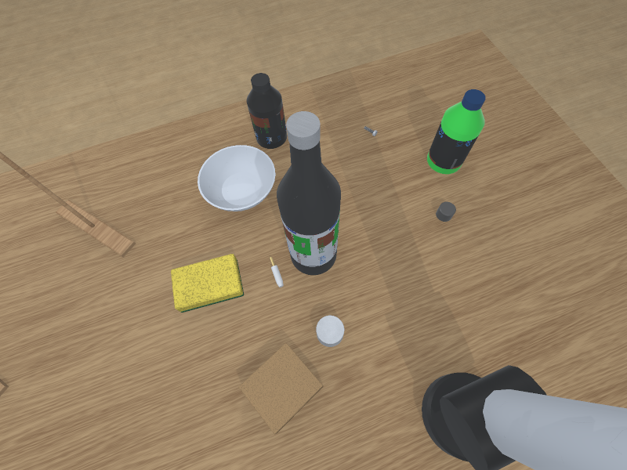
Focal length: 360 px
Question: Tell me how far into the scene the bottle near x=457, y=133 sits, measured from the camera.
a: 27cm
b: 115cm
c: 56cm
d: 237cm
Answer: c

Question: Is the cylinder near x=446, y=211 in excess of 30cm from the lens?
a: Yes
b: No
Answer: a

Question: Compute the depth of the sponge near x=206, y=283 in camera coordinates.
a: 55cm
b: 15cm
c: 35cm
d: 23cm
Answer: a

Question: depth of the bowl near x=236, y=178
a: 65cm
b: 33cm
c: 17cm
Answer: a

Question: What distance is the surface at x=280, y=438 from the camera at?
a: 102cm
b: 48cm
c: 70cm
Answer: b

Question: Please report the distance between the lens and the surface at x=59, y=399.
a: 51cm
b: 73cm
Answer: a

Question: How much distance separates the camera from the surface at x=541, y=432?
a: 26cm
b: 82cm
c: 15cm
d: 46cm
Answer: a

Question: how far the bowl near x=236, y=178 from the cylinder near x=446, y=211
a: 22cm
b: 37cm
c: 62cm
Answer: b

